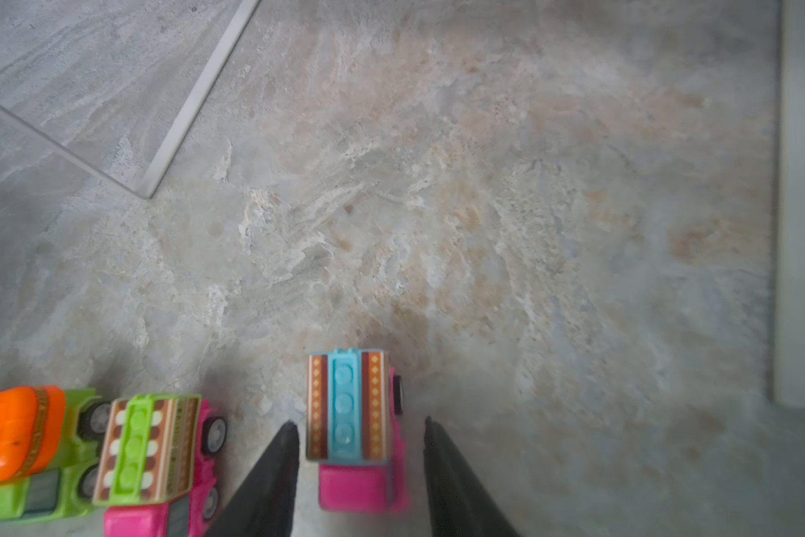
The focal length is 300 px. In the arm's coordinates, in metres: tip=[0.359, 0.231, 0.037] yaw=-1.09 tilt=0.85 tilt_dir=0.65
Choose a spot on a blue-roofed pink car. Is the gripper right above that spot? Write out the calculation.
Blue-roofed pink car: at (349, 404)
Where the gripper would land: (357, 439)
Error right in the picture ~ -0.001 m
Error up in the picture ~ 0.009 m
Picture right, in the arm's axes = (cos(yaw), sin(yaw)) = (cos(-1.09), sin(-1.09)) = (0.462, -0.887)
Picture up, in the arm's axes = (-sin(yaw), cos(yaw)) = (0.887, 0.462)
Move = error right * picture right + error up * picture up = -0.001 * (0.462, -0.887) + 0.009 * (0.887, 0.462) = (0.008, 0.005) m
New position = tip + move = (0.359, 0.231) + (0.008, 0.005) = (0.367, 0.236) m
Length of the move = sqrt(0.008**2 + 0.005**2) = 0.009 m
Lined up (within 0.02 m)? 0.009 < 0.02, so yes
